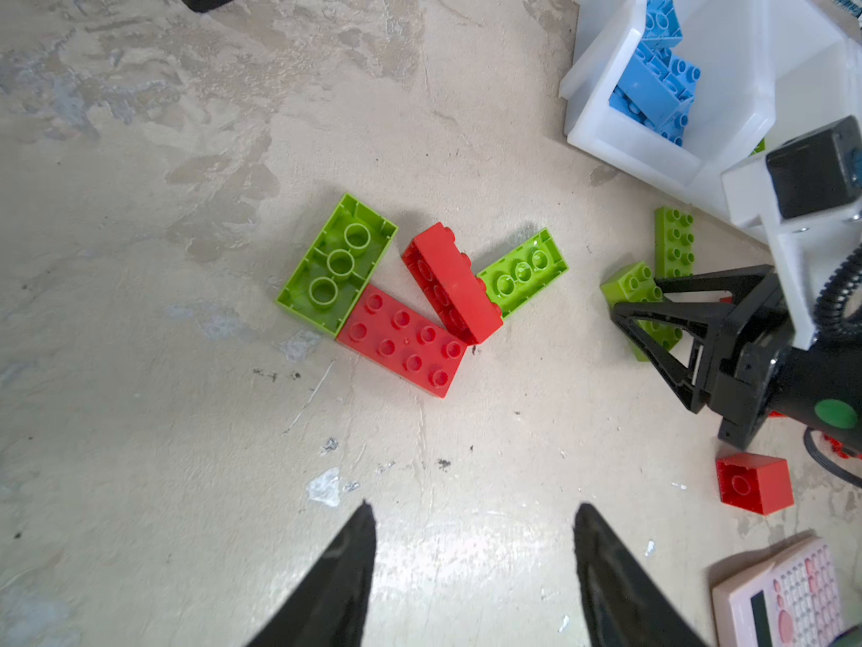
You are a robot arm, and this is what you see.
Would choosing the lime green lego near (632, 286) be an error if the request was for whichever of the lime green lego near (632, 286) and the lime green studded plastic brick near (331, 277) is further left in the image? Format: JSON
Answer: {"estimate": "yes"}
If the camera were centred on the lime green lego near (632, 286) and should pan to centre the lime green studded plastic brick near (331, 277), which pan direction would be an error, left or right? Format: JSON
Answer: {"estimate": "right"}
